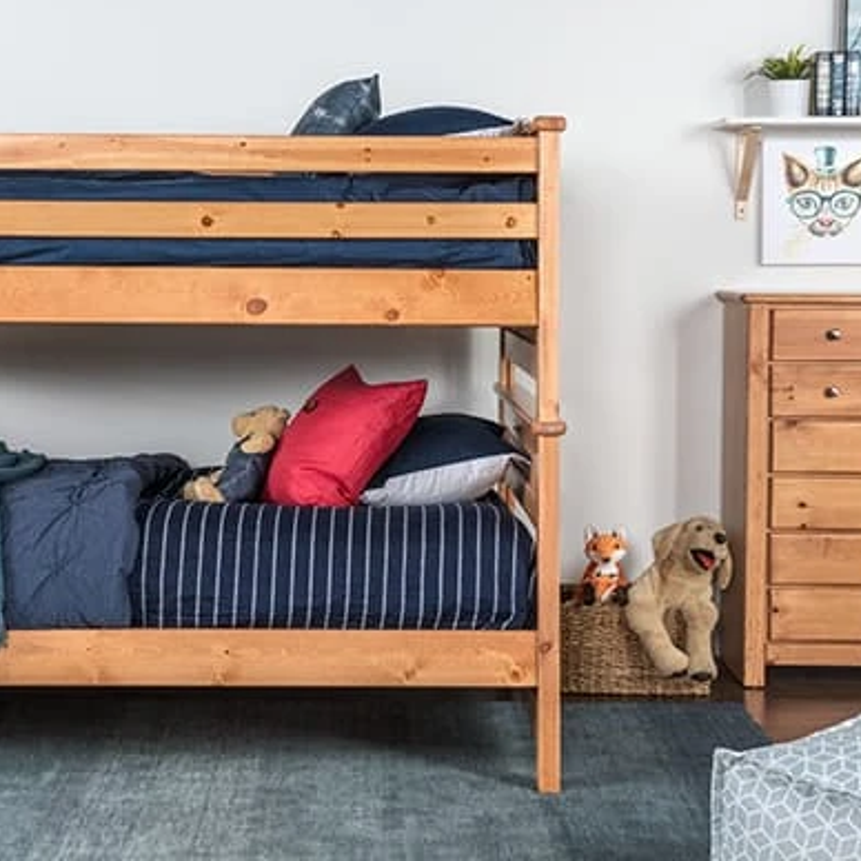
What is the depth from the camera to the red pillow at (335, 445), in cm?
335.0
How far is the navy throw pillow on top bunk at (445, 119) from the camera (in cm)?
334.4
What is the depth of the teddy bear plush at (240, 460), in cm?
343.8
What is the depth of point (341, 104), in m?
3.523
